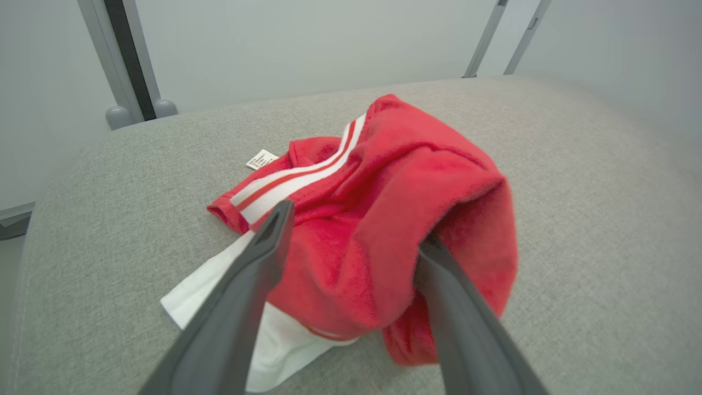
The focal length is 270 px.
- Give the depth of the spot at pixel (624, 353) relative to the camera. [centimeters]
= 16.1
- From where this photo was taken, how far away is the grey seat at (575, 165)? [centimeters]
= 31.2
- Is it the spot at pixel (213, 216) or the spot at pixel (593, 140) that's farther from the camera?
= spot at pixel (593, 140)
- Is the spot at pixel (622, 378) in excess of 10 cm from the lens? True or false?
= true
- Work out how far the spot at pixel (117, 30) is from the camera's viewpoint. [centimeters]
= 41.1
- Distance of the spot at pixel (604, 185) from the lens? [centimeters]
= 29.3
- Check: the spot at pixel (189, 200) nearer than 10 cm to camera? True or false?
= false
